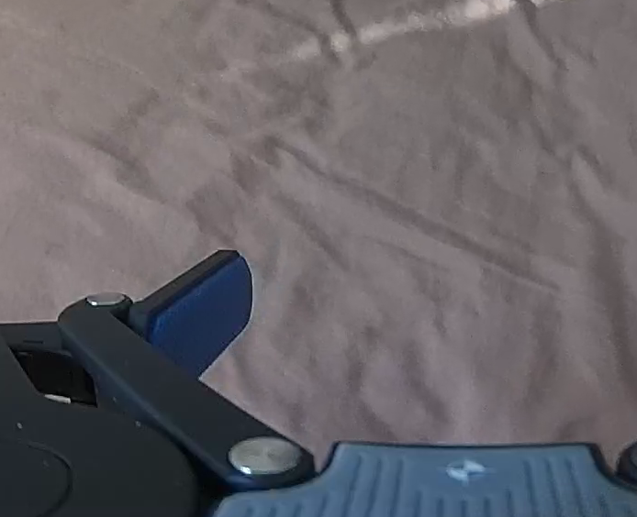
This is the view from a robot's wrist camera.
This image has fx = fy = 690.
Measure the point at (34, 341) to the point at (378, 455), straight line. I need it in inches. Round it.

~2 inches

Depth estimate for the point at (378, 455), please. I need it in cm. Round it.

~7 centimeters

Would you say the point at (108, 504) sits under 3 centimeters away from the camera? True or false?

False

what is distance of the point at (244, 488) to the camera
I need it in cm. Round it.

~7 centimeters

